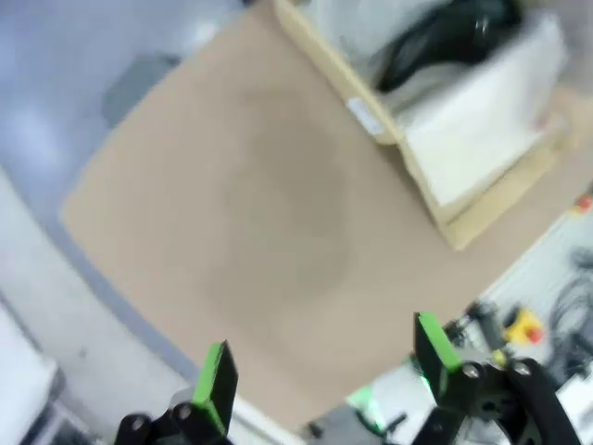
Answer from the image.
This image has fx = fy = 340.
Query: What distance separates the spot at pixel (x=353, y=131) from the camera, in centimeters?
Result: 45.3 cm
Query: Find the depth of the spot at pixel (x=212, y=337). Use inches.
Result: 21.1 in
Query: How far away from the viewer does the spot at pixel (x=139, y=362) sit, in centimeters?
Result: 161.5 cm
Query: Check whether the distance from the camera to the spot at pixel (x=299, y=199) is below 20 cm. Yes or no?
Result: No
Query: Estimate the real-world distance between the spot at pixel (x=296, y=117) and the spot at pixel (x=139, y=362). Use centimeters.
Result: 171.2 cm
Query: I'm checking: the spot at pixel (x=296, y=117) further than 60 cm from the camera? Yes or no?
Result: No
